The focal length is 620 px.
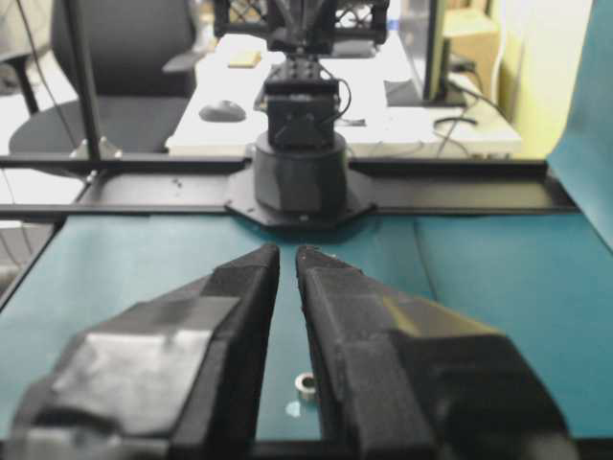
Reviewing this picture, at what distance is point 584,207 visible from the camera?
815mm

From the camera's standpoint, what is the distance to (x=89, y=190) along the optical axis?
863 millimetres

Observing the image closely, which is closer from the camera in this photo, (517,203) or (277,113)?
(277,113)

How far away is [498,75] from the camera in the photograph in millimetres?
2082

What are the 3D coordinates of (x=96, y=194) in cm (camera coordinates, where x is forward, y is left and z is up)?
(85.5, 28.3, 6.2)

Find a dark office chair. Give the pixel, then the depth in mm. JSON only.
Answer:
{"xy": [125, 48], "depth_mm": 1906}

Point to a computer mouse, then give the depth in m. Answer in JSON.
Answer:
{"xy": [221, 111], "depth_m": 1.239}

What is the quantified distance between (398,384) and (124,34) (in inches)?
78.61

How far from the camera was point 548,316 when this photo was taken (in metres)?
0.626

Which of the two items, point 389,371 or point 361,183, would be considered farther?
point 361,183

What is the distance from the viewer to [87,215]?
2.618 ft

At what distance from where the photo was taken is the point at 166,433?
7.8 cm

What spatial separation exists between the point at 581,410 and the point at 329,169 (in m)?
0.379

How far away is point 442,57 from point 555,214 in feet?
1.885

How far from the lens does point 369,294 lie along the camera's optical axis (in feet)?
0.359

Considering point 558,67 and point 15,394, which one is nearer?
point 15,394

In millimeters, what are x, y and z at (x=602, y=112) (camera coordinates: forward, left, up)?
(750, -362, 153)

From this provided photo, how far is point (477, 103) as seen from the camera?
130.1 centimetres

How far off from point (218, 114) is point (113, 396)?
1.198 m

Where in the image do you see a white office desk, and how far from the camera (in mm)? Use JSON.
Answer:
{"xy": [403, 126], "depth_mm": 1171}
